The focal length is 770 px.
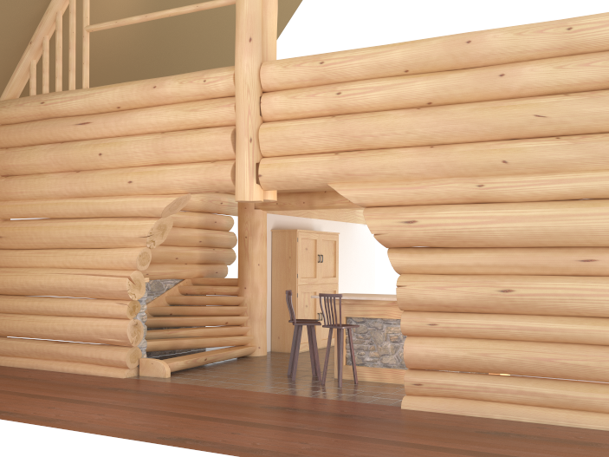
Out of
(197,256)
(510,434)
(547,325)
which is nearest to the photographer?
(510,434)

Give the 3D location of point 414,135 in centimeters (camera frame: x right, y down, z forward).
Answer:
(134, -112, 943)

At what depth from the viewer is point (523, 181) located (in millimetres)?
8766

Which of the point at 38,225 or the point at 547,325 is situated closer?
the point at 547,325

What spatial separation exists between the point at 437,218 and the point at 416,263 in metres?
0.63

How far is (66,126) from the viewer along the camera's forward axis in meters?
12.3

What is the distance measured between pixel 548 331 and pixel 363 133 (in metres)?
3.29

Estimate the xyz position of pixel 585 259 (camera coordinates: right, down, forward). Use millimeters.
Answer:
(3069, 343, 8437)

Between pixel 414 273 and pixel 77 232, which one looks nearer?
pixel 414 273

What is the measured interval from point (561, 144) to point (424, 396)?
3.32 metres

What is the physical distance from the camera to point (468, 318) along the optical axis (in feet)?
29.5

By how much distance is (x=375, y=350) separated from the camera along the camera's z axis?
37.4 ft

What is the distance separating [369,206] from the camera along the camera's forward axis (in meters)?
9.81

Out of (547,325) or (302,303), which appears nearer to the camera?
(547,325)

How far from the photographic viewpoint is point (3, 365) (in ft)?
41.6

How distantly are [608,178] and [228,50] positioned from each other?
10210mm

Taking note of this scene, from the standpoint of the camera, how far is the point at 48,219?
498 inches

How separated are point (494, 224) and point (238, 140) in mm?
3700

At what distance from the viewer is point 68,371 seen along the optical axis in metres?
11.9

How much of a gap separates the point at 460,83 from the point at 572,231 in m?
2.19

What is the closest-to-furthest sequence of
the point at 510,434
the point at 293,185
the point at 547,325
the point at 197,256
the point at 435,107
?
the point at 510,434, the point at 547,325, the point at 435,107, the point at 293,185, the point at 197,256

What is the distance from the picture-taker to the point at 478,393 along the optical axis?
8.85m

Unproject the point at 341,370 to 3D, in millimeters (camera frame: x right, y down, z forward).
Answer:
(530, 2021, 10848)
